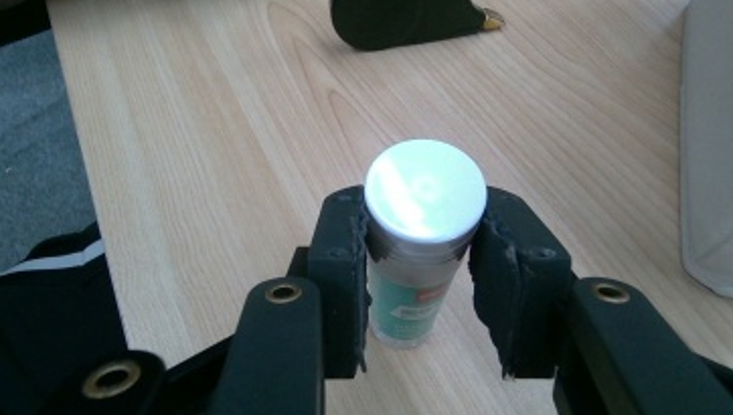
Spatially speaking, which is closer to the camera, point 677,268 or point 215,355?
point 215,355

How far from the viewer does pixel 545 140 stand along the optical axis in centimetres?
21.3

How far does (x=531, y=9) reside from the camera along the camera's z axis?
26.4cm

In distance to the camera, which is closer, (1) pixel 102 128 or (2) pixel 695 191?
(2) pixel 695 191

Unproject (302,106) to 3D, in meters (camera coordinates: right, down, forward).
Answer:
(-0.033, -0.053, 0.232)

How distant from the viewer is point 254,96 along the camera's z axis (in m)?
0.237

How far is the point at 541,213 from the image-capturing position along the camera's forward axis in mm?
193

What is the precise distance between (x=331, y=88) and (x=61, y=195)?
3.302 ft

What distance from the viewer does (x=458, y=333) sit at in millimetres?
169

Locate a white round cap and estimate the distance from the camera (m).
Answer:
[424,189], 0.090 m

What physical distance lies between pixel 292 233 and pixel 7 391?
0.181m

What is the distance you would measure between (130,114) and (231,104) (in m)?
0.054

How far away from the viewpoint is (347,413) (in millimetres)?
157

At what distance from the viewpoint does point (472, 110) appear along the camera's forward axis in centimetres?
22.5

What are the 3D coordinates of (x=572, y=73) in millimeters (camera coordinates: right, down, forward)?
(113, -73, 235)

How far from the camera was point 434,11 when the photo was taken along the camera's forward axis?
233 mm

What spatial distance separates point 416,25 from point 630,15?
137 millimetres

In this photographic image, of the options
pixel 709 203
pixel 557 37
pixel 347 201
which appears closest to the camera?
pixel 347 201
